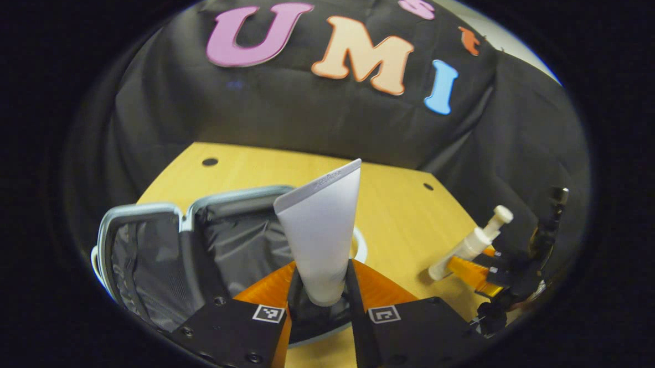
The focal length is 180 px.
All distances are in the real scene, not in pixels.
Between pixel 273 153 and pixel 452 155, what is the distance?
832 millimetres

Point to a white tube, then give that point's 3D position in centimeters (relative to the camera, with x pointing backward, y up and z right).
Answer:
[322, 228], at (-7.9, -2.3, -0.2)

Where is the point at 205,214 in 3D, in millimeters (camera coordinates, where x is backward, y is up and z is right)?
(-255, -60, -216)

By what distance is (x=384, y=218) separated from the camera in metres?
0.431

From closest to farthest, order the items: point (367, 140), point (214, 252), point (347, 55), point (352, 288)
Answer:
point (352, 288)
point (214, 252)
point (347, 55)
point (367, 140)

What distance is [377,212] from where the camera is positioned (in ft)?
1.462

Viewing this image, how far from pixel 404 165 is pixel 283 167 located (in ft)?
1.651

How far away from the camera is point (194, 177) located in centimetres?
38.5

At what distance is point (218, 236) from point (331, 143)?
48.3 cm

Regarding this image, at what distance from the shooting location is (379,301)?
0.237 feet

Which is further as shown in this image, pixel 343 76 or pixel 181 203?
pixel 343 76

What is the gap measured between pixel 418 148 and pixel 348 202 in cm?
72.1

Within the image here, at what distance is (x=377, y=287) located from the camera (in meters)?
0.089

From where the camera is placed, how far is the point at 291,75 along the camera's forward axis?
1.387ft

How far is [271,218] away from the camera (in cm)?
32.5

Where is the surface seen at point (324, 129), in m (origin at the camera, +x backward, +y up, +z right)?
(-0.566, 0.208, -0.011)

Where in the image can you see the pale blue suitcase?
[156,244]

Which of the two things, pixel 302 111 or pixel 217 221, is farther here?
pixel 302 111

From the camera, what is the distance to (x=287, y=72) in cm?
41.3
